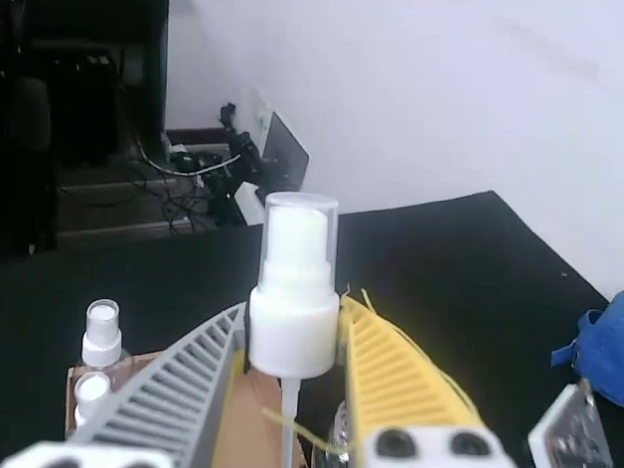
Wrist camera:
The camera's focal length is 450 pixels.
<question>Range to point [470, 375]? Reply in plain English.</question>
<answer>Looking through the camera, point [470, 375] is about 50.0 cm away.</answer>
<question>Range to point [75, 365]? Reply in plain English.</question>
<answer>Looking through the camera, point [75, 365] is about 40.1 cm away.</answer>
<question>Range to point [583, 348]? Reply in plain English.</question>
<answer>Looking through the camera, point [583, 348] is about 52.8 cm away.</answer>
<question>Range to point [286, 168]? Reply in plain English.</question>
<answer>Looking through the camera, point [286, 168] is about 142.3 cm away.</answer>
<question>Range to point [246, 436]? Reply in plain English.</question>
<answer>Looking through the camera, point [246, 436] is about 39.2 cm away.</answer>
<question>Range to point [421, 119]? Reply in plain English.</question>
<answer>Looking through the camera, point [421, 119] is about 89.9 cm away.</answer>
